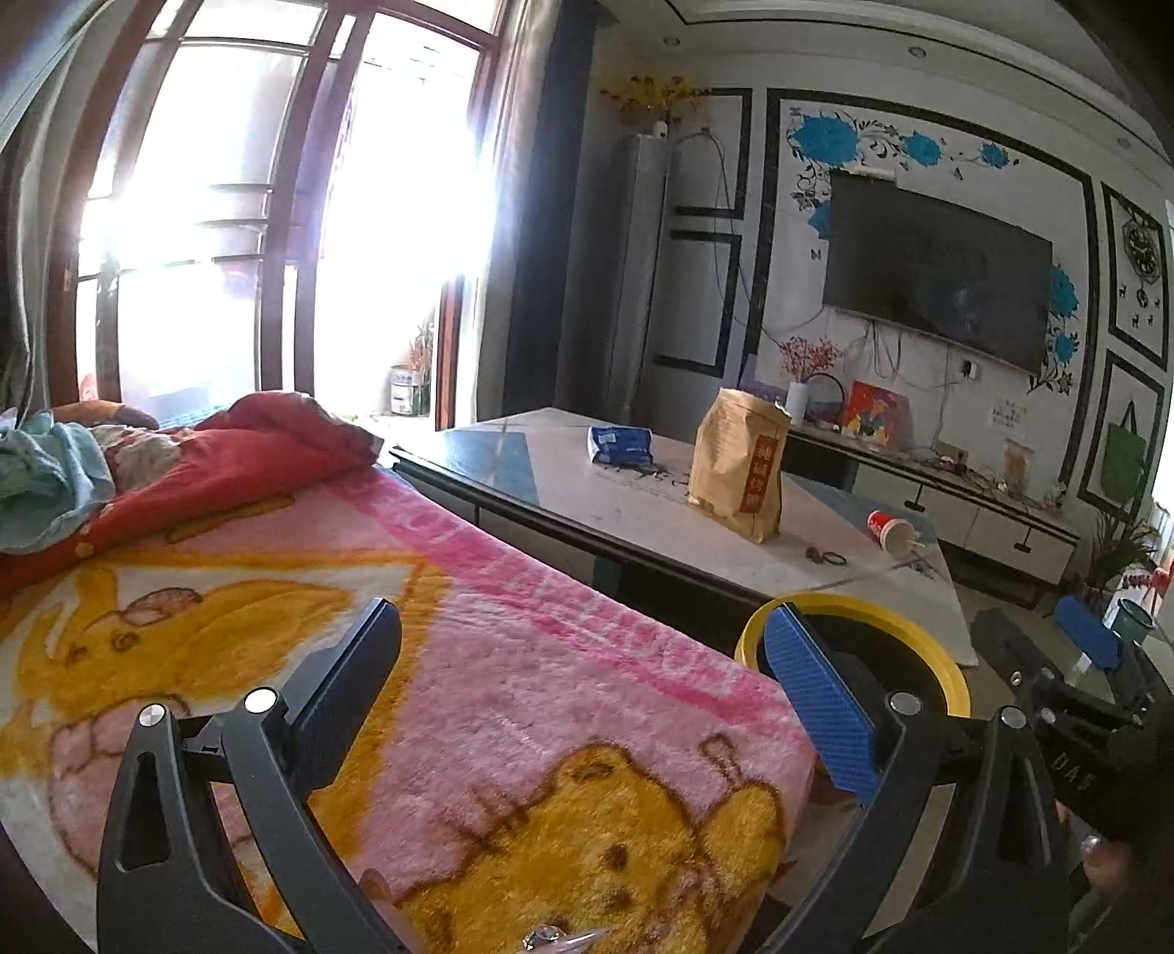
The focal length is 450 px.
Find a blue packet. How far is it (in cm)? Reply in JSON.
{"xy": [609, 445], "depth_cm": 109.7}
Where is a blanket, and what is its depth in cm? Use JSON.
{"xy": [552, 756], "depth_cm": 21.1}
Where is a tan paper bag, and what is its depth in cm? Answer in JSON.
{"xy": [743, 428], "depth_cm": 76.6}
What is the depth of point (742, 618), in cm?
64.6
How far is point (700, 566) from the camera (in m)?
0.692
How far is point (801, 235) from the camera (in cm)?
188.2
